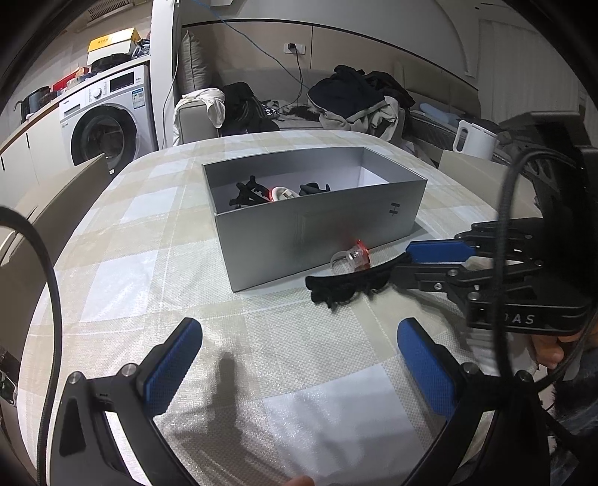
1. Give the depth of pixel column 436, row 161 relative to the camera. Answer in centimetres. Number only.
158.6
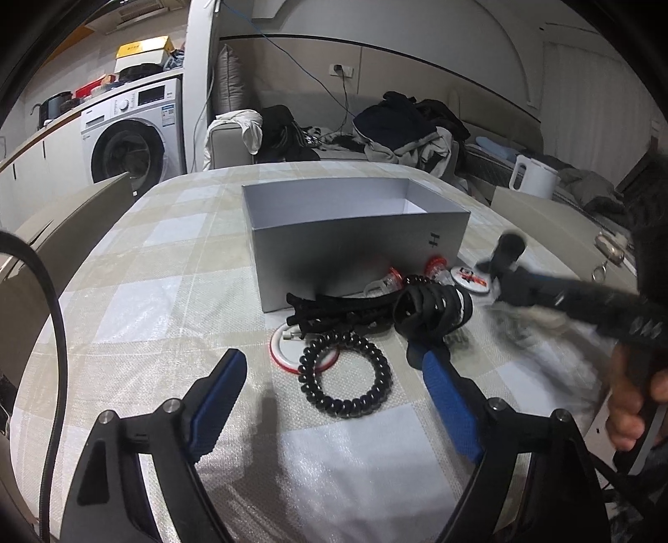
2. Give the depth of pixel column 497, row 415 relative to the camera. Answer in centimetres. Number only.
6.1
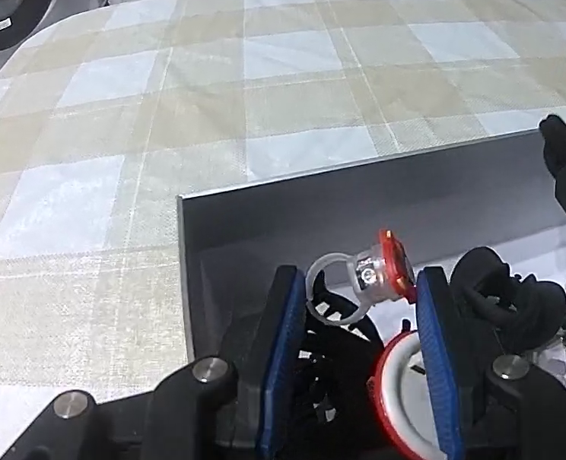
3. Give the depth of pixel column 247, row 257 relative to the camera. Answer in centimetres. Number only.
16.3
